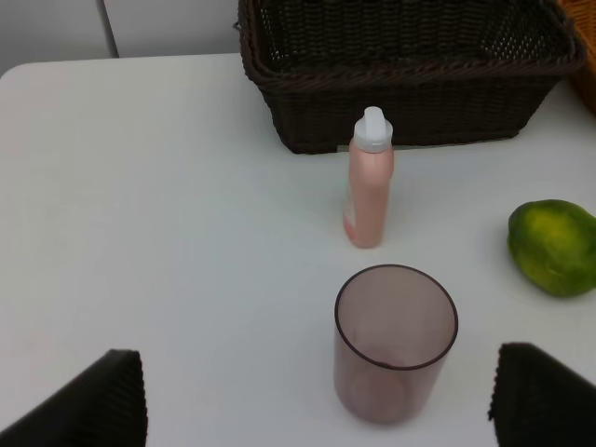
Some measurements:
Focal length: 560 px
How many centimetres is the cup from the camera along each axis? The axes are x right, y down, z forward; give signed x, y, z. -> (6.1, 5.8, 36.9)
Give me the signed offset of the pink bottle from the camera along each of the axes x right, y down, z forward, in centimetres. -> (4.9, -5.6, 40.7)
